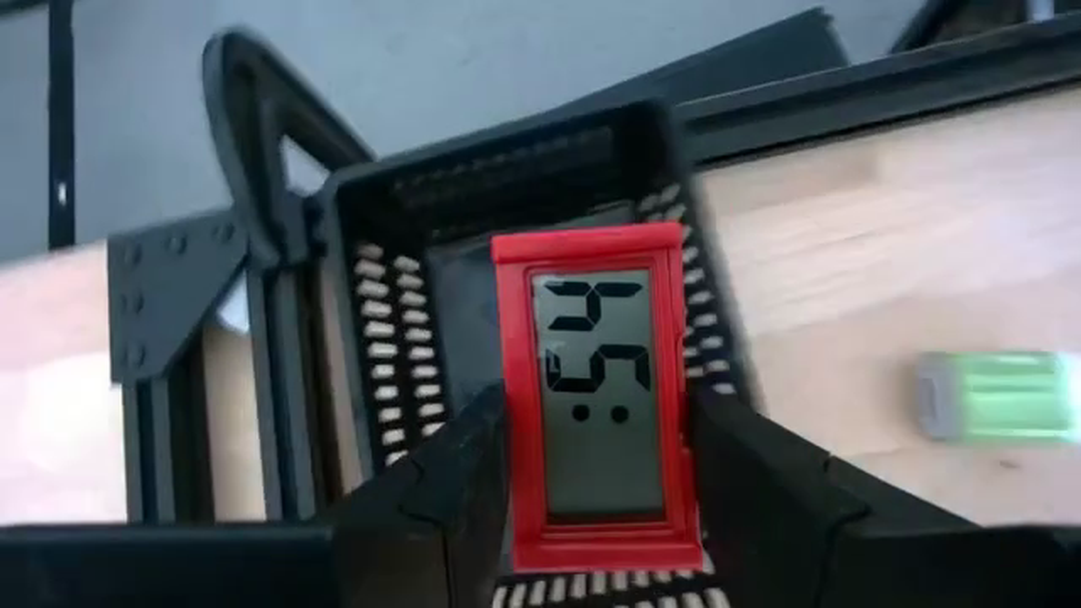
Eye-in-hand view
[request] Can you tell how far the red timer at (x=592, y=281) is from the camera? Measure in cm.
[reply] 9.9
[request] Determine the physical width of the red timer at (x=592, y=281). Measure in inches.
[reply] 1.2
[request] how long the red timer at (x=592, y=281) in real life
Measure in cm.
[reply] 6.0
